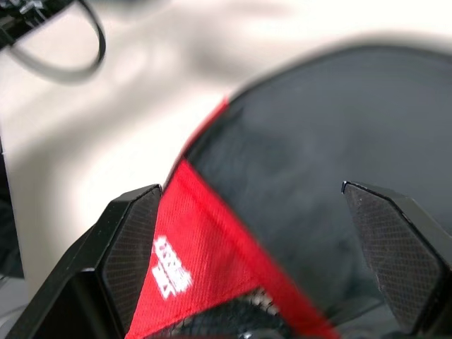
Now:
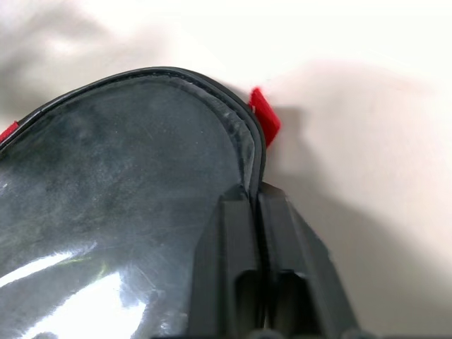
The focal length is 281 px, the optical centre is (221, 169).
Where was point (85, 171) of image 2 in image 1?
[302, 137]
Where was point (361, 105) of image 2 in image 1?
out of view
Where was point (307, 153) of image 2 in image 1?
out of view
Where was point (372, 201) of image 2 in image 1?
out of view
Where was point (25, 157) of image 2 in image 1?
[235, 125]
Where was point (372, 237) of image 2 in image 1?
out of view
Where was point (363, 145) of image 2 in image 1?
out of view
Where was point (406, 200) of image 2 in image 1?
out of view
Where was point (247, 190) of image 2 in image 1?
on the gripper
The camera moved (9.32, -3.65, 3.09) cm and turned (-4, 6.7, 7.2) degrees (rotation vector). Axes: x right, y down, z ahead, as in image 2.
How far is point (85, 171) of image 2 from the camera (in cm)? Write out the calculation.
In image 1: (302, 137)
Lens distortion: small
With the camera's turn undone = (302, 137) rotated by (4, -6.7, -7.2) degrees = (262, 110)
Disparity in x = 262 - 85 = 177 px
Pixels from centre = 262 - 221 = 41 px
Depth = (focal length * move right - pixels from centre * move ahead) / disparity = (281 * 9.32 - 41 * 3.09) / 177 = (2618.92 - 126.69) / 177 = 2492.23 / 177 = 14.1 cm
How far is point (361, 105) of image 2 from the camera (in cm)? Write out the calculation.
In image 1: out of view, so can't triangulate
Depth by eye ≈ 13.1 cm
